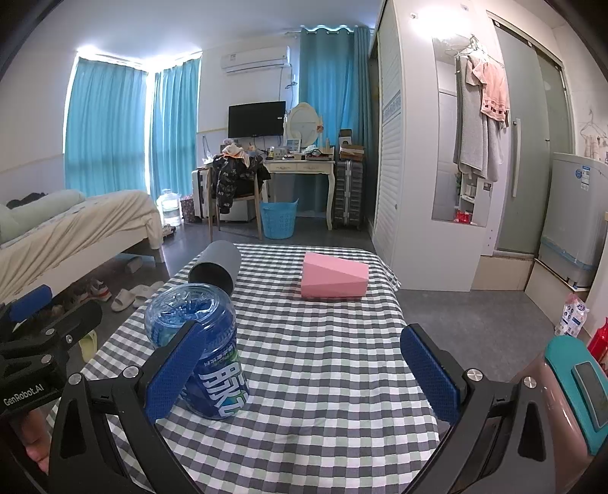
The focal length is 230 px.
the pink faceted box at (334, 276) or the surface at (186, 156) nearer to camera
the pink faceted box at (334, 276)
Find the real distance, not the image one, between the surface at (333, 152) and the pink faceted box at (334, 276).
2.37m
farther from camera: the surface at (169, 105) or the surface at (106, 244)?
the surface at (169, 105)
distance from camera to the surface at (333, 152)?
2.38m
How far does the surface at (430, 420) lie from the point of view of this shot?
0.15m
